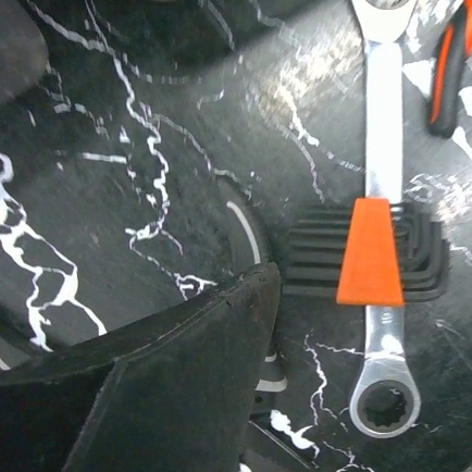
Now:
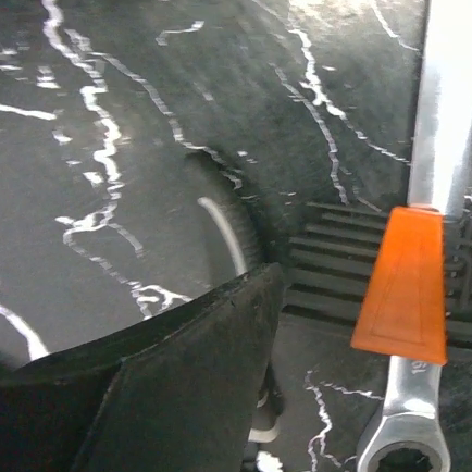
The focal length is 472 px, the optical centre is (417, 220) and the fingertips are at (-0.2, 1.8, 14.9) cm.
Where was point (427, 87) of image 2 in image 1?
[370, 119]
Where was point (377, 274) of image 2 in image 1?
[350, 245]
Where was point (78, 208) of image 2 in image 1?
[142, 221]
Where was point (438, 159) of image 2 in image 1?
[382, 163]
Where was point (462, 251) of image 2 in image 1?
[405, 222]
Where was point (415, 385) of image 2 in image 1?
[386, 333]
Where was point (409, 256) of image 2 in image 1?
[370, 229]
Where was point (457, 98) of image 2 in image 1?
[389, 124]
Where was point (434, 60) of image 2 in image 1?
[372, 101]
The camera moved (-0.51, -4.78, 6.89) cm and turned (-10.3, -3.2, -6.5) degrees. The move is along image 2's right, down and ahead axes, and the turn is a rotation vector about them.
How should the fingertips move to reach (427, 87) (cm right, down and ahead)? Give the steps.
In image 1: (370, 119)
Lens distortion: small
Corrected for the turn = (370, 119) rotated by (10.3, 3.2, 6.5) degrees = (412, 23)
Disparity in y = 23 - 87 = -64 px
Pixels from centre = 23 - 220 = -197 px
Depth = (focal length · move down - pixels from centre · move ahead) / disparity = (472 · (-4.78) - (-197) · 6.89) / (-64) = (-2256.16 - (-1357.33)) / (-64) = -898.83 / (-64) = 14.0 cm
Right of the camera = (x - centre x) · depth / focal length = (427 - 417) · 14.0 / 472 = 0.3 cm
Down from the camera = (y - centre y) · depth / focal length = (87 - 220) · 14.0 / 472 = -3.9 cm
From the fingertips = (right, down, depth) - fingertips = (0.3, -3.9, 14.0) - (-0.2, 1.8, 14.9) = (0.5, -5.7, -0.9) cm
Is that point where the fingertips would close? no
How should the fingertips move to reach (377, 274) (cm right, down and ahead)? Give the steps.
In image 1: (350, 245)
Lens distortion: small
Corrected for the turn = (350, 245) rotated by (10.3, 3.2, 6.5) degrees = (379, 154)
Disparity in y = 154 - 274 = -120 px
Pixels from centre = 154 - 220 = -66 px
Depth = (focal length · move down - pixels from centre · move ahead) / disparity = (472 · (-4.78) - (-66) · 6.89) / (-120) = (-2256.16 - (-454.74)) / (-120) = -1801.42 / (-120) = 15.0 cm
Right of the camera = (x - centre x) · depth / focal length = (377 - 417) · 15.0 / 472 = -1.3 cm
Down from the camera = (y - centre y) · depth / focal length = (274 - 220) · 15.0 / 472 = 1.7 cm
From the fingertips = (right, down, depth) - fingertips = (-1.3, 1.7, 15.0) - (-0.2, 1.8, 14.9) = (-1.1, -0.1, 0.1) cm
Is that point where the fingertips would close? yes
